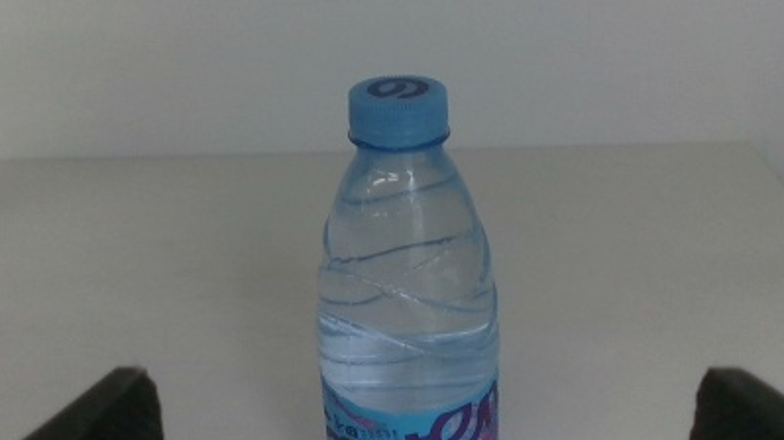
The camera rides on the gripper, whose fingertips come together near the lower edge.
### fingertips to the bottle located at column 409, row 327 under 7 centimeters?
No.

